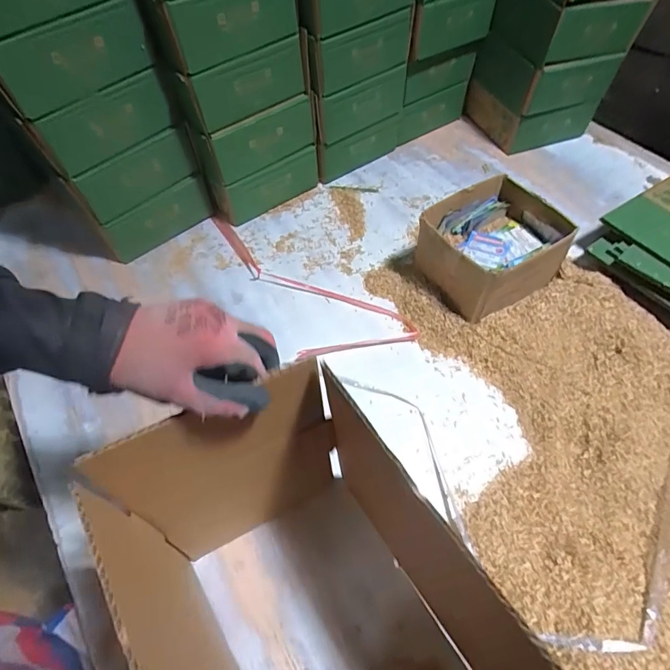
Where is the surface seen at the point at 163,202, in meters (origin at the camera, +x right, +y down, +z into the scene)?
(-0.284, -0.221, 0.744)

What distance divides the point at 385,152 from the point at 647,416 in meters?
0.68

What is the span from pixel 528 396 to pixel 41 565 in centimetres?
125.9

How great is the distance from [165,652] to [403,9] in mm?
952

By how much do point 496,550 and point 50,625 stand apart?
481mm

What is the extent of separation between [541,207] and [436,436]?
377mm

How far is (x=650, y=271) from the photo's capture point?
0.67 metres

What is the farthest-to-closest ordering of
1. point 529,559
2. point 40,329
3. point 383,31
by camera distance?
1. point 383,31
2. point 529,559
3. point 40,329

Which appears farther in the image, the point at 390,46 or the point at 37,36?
the point at 390,46

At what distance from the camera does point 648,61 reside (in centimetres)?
158.2

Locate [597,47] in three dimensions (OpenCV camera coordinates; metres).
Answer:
(0.489, -0.536, 0.834)

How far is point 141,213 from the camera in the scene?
73.4 centimetres

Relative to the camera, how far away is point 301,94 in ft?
2.41

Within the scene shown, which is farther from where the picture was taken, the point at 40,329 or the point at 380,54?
the point at 380,54

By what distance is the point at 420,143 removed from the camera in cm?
99.1

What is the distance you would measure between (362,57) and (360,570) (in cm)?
76.9

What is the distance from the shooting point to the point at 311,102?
751 millimetres

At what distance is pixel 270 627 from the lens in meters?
0.47

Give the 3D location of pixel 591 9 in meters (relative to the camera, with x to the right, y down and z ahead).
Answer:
(0.443, -0.563, 0.773)

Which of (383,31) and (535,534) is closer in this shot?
(535,534)

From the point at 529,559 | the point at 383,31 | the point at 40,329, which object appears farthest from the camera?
the point at 383,31

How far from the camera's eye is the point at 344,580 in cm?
49.0

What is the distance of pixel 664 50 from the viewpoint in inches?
60.74
